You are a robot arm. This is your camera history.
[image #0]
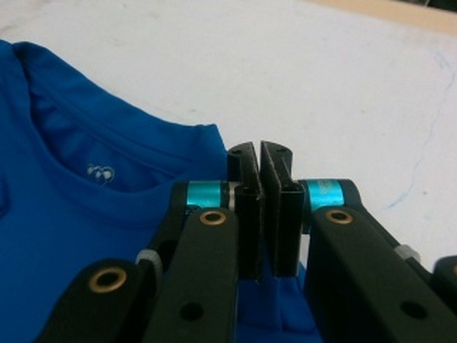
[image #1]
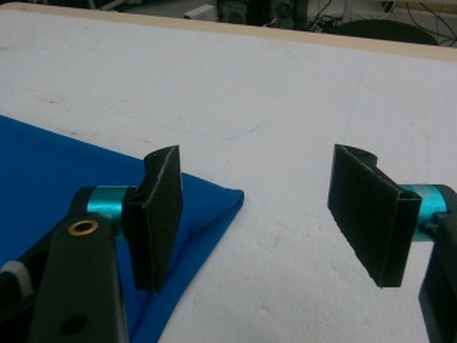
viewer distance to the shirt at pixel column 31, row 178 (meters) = 0.250
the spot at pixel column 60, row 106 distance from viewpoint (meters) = 0.327
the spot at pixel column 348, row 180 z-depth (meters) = 0.096
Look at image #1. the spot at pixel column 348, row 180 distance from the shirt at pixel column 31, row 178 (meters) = 0.252
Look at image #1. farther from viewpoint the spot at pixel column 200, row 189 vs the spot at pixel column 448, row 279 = spot at pixel column 200, row 189
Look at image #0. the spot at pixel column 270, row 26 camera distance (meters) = 0.292
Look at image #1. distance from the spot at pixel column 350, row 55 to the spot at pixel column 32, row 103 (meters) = 0.361
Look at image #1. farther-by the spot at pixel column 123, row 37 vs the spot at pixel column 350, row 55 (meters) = 0.088
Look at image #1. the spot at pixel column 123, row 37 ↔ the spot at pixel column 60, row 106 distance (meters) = 0.172
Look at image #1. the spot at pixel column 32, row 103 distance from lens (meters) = 0.336
